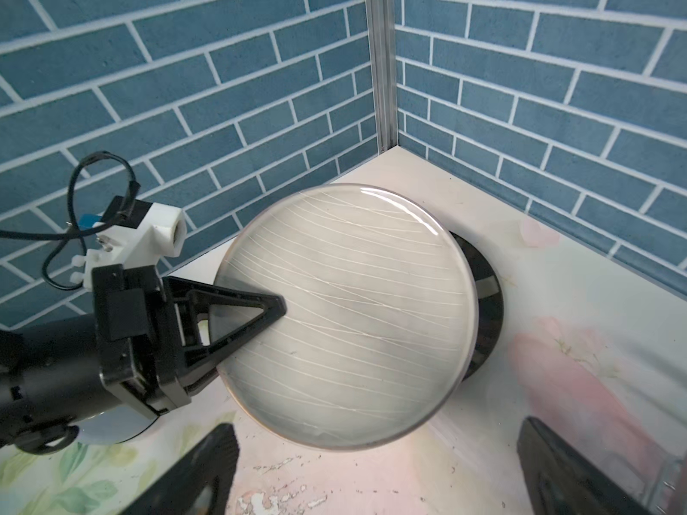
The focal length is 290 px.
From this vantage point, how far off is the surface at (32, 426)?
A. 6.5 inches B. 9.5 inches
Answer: A
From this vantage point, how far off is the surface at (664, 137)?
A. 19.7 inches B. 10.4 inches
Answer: B
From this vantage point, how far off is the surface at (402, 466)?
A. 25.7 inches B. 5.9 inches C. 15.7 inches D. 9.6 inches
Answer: D
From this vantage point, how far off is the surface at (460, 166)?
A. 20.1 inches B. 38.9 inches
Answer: A
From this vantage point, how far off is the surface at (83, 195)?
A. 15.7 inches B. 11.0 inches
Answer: A
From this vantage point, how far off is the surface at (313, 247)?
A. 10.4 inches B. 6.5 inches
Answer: A
